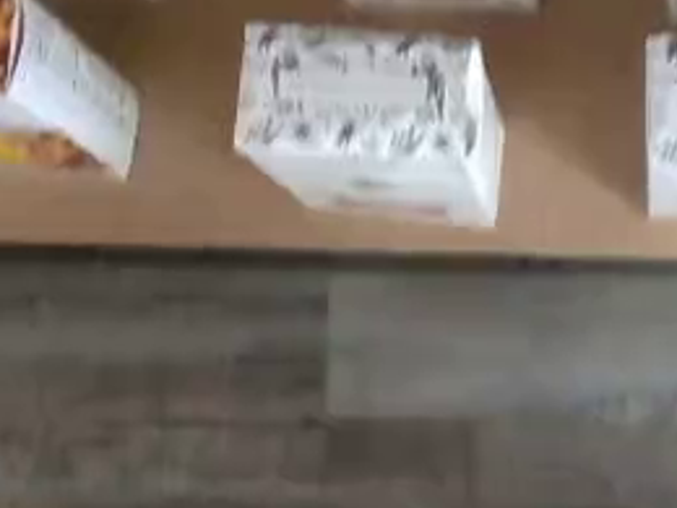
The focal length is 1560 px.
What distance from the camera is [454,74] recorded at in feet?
2.578

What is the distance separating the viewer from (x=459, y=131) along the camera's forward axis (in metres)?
0.780

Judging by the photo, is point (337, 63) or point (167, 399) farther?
point (167, 399)

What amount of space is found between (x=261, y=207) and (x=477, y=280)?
0.153 metres

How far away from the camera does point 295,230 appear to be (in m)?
0.987

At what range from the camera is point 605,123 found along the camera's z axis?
0.959m

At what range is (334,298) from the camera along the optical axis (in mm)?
1049

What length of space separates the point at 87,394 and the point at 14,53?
0.322 metres

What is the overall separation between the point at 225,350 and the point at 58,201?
14.8 centimetres

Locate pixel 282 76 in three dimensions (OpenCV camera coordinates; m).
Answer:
(-0.029, -0.091, 0.805)

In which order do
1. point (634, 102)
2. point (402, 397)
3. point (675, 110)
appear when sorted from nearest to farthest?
1. point (675, 110)
2. point (634, 102)
3. point (402, 397)

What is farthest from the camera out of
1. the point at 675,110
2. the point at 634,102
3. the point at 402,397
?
the point at 402,397

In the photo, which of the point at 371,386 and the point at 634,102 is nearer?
the point at 634,102

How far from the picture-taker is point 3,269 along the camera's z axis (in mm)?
1098

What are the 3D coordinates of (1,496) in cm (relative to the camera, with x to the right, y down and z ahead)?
(-22.6, 16.2, 107.2)

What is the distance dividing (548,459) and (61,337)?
1.120 feet

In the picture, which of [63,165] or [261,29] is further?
[63,165]

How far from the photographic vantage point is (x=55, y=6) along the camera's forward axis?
1.040 meters

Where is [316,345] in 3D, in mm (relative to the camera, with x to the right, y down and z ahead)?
(-15, 61, 1046)

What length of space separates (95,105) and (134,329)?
196 millimetres

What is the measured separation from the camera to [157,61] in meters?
1.025

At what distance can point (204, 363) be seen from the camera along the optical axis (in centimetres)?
105.9

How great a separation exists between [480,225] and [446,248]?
27 mm
